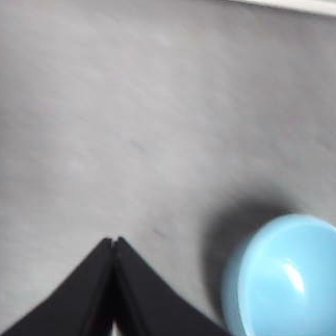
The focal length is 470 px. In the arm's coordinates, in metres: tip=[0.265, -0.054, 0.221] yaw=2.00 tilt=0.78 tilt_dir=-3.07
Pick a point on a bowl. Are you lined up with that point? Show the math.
Bowl: pixel (303, 285)
Going straight down, the gripper lands at: (8, 311)
Gap right in the picture ≈ 0.236 m
Gap up in the picture ≈ 0.023 m
Picture right, in the arm's axes = (cos(yaw), sin(yaw)) = (cos(2.00), sin(2.00)) = (-0.416, 0.909)
Picture up, in the arm's axes = (-sin(yaw), cos(yaw)) = (-0.909, -0.416)
Move = gap right × picture right + gap up × picture up = 0.236 × (-0.416, 0.909) + 0.023 × (-0.909, -0.416) = (-0.119, 0.205) m
New position = tip + move = (0.265, -0.054) + (-0.119, 0.205) = (0.146, 0.151) m
Length of the move = √((-0.119)² + 0.205²) = 0.237 m
Lined up (within 0.02 m)? 0.237 ≥ 0.02, so no
